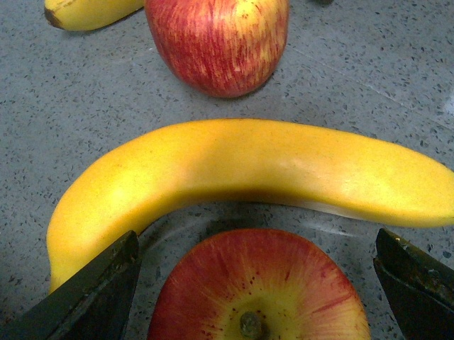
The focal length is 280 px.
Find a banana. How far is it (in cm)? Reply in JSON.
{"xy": [345, 173], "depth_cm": 11.3}
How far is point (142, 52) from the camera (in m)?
0.19
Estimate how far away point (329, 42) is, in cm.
17.7
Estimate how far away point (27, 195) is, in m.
0.16
